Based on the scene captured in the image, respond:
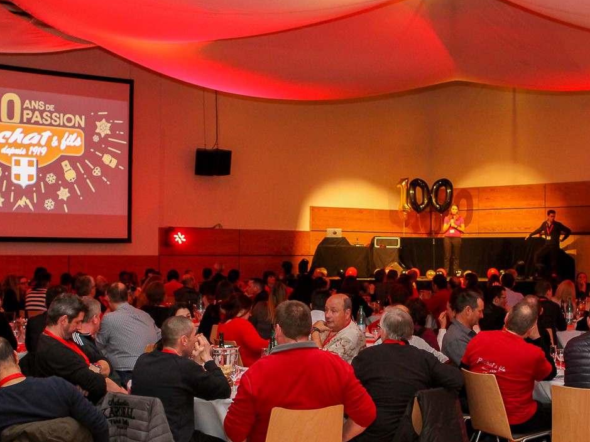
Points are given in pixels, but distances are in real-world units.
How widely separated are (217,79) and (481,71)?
3.11 metres

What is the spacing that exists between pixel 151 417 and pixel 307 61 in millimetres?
5780

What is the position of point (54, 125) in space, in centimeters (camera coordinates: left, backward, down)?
(402, -1408, -160)

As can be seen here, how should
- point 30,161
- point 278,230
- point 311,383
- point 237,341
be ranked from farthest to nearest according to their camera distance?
point 278,230, point 30,161, point 237,341, point 311,383

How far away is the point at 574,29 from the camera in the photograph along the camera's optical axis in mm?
8075

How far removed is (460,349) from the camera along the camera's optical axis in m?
5.70

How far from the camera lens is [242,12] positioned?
271 inches

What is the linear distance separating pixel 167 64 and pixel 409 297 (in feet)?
12.9

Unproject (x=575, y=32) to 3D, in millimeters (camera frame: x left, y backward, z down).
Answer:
(-2793, -8128, -1872)

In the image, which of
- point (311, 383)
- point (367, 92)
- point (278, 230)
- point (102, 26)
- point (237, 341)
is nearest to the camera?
point (311, 383)

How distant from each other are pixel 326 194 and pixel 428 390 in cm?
1376

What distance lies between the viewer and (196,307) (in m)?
8.55

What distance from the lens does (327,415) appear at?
3937 millimetres

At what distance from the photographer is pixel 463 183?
18.6 meters

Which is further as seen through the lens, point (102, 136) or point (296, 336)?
point (102, 136)

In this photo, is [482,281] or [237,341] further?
[482,281]

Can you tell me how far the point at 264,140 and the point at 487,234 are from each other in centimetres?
542

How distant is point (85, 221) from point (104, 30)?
7.11 meters

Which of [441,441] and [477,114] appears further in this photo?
[477,114]

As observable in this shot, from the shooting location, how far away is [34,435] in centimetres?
326

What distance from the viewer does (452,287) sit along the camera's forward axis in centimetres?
953

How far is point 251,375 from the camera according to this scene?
3.94 m

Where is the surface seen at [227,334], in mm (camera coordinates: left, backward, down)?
(496, -6048, 836)
